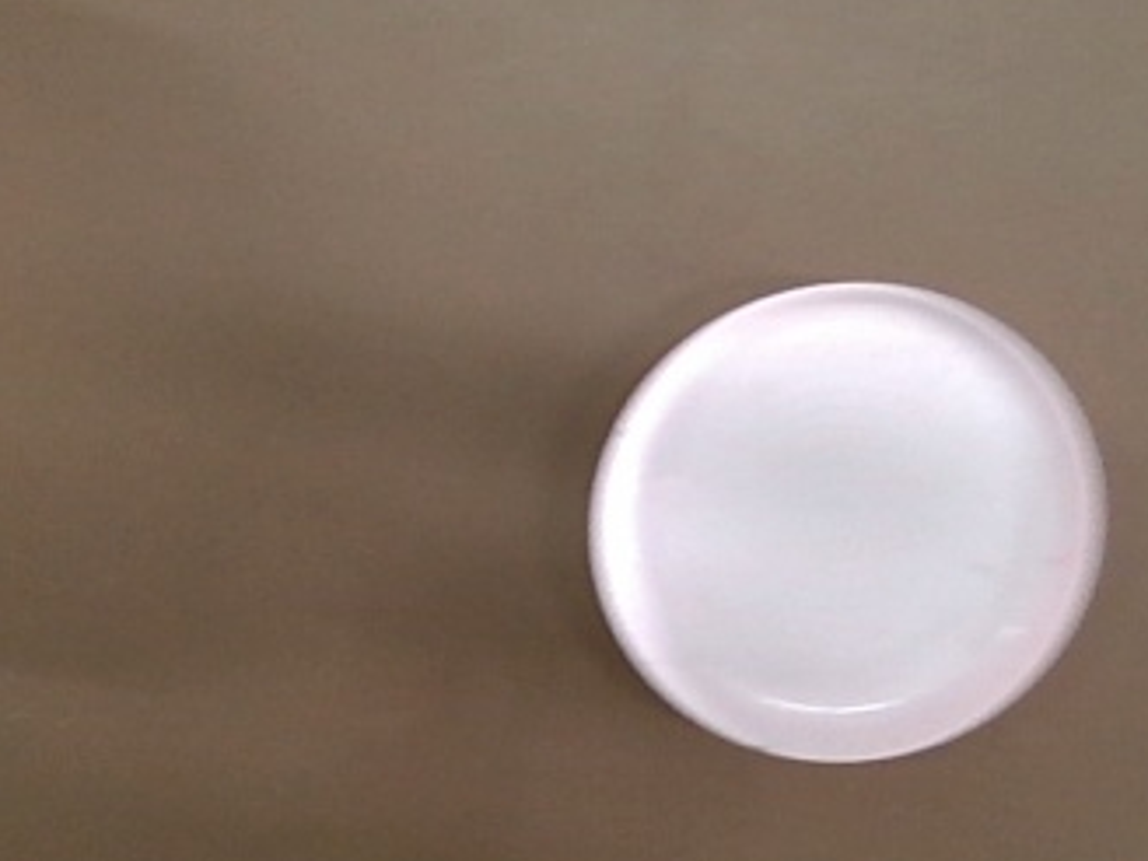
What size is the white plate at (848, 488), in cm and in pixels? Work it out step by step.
Actual span ≈ 19.0 cm
Edge pixels: (593, 523), (1104, 523)
Apparent span = 1104 − 593 = 511 px
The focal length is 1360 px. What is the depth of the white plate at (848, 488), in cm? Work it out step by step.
Distance from the camera = focal length × actual span ÷ apparent span = 1360 × 19.0 ÷ 511 = 50.6 cm
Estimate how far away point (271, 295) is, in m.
0.509
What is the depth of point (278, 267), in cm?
50.6
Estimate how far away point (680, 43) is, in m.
0.478
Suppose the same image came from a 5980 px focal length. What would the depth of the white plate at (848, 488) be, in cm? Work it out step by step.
Distance from the camera = focal length × actual span ÷ apparent span = 5980 × 19.0 ÷ 511 = 222.3 cm
